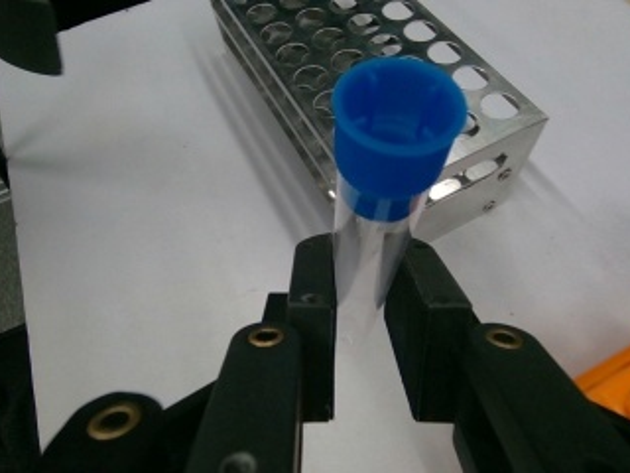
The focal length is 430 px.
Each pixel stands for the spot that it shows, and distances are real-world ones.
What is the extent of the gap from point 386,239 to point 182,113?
1.009 feet

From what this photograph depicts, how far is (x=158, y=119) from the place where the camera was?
33.4cm

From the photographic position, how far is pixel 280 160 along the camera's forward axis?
30.1 cm

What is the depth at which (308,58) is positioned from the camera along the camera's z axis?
0.239 metres

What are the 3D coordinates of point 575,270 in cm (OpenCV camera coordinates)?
(14.8, 2.0, 24.1)

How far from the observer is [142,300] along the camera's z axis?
26.0 centimetres

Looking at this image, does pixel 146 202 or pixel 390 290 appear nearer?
pixel 390 290

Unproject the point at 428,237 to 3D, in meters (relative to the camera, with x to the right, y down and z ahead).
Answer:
(0.067, 0.001, 0.252)

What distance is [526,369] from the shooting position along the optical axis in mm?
60

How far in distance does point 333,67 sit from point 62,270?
21.2cm

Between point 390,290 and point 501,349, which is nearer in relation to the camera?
point 501,349

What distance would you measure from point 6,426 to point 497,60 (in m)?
0.489

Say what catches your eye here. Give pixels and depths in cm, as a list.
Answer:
- blue cap (386, 186): 5.3 cm

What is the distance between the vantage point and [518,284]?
0.789 feet

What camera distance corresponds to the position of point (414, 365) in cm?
7.8

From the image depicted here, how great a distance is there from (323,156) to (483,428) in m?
0.187

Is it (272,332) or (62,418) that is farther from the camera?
(62,418)

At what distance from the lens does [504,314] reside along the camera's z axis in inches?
9.18
